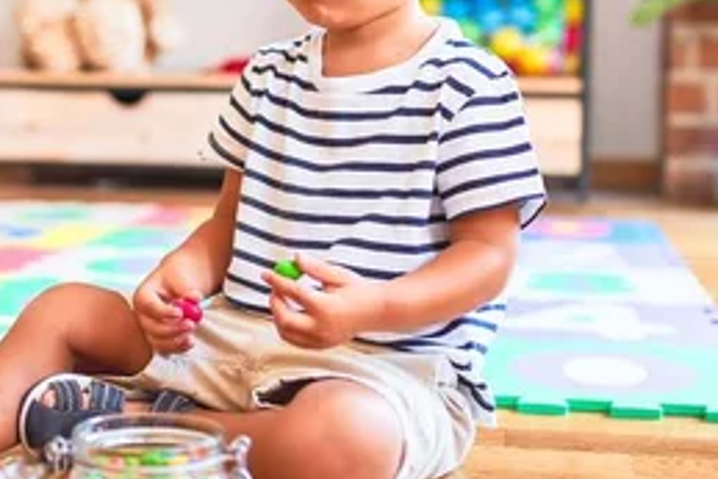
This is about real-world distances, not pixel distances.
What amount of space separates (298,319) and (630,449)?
39 centimetres

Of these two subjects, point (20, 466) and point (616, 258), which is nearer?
point (20, 466)

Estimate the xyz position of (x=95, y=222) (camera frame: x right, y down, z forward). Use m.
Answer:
(-0.43, -0.03, 2.65)

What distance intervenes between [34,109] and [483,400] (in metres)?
2.23

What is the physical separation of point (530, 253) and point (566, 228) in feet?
1.14

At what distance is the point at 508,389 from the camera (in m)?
1.48

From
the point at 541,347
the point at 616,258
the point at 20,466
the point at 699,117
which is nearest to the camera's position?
the point at 20,466

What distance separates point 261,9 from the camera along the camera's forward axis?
11.7 ft

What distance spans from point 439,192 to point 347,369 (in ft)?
0.45

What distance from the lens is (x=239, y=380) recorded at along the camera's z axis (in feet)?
3.88

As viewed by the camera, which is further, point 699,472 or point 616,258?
point 616,258

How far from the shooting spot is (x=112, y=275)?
205cm

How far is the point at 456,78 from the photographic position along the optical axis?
1140 millimetres

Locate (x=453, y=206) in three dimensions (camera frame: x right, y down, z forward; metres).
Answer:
(0.06, -0.02, 1.13)

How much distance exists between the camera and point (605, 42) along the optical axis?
11.6ft

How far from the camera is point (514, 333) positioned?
175 cm

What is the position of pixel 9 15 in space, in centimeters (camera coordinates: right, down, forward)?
(-79, -51, 365)

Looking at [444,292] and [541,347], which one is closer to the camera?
[444,292]

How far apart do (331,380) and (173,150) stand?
222 cm

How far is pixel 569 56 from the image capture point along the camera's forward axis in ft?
10.7

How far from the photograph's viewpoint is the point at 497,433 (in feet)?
4.42

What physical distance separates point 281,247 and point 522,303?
0.79 metres

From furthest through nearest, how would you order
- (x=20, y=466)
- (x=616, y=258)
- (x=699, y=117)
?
1. (x=699, y=117)
2. (x=616, y=258)
3. (x=20, y=466)
